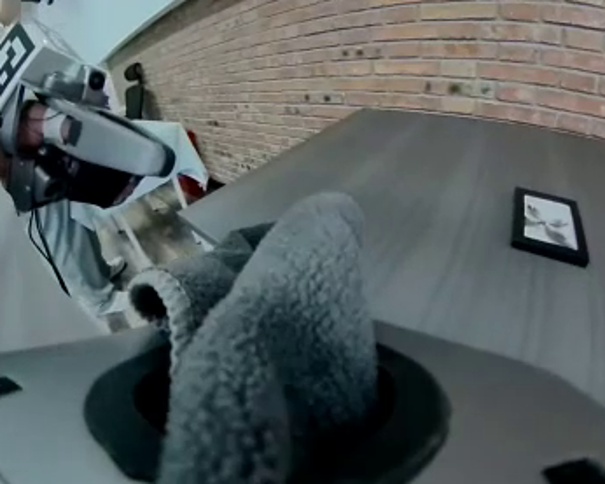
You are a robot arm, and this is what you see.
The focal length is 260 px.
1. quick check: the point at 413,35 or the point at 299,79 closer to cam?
That's the point at 413,35.
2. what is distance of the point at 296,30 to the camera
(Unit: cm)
88.5 cm from the camera.
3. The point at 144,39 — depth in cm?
Somewhere near 159.4 cm.
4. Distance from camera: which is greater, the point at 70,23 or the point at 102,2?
It would be the point at 70,23.
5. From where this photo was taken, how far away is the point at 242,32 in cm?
The depth is 104.0 cm.
